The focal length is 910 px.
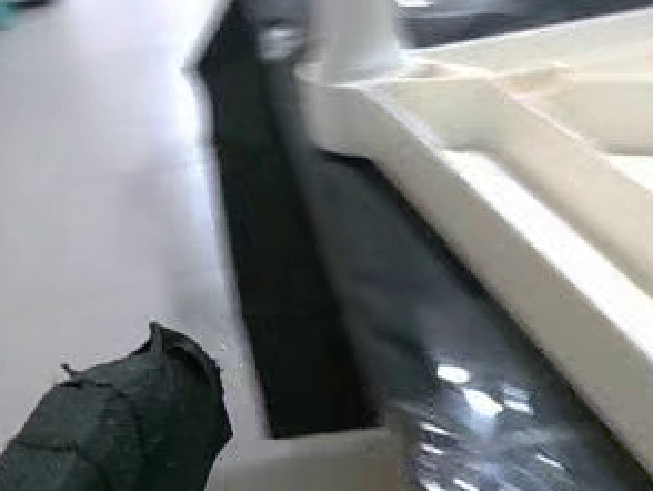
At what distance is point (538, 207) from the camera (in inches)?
14.05

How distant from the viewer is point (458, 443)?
0.264 meters

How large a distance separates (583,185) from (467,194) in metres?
0.051

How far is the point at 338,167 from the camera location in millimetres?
438

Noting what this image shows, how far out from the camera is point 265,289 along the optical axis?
96.3 centimetres

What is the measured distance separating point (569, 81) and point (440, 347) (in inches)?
6.39

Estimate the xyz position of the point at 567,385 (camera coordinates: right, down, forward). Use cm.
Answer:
(7.7, 4.5, 27.9)

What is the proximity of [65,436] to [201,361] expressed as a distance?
22mm

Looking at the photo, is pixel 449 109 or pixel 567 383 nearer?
pixel 567 383

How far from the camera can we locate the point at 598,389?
0.253 m

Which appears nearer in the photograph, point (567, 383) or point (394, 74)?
point (567, 383)

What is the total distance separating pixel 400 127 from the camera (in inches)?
15.20

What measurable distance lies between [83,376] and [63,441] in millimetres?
11

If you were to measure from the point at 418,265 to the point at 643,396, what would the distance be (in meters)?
0.137

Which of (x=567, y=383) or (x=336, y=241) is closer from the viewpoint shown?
(x=567, y=383)

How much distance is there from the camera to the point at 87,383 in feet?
0.285

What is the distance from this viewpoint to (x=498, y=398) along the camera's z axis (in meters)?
0.279

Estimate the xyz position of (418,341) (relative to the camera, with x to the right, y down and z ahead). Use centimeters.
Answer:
(3.2, 3.4, 31.3)

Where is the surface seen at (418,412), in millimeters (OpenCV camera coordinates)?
(29, 53, 280)

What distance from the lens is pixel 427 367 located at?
0.978 ft
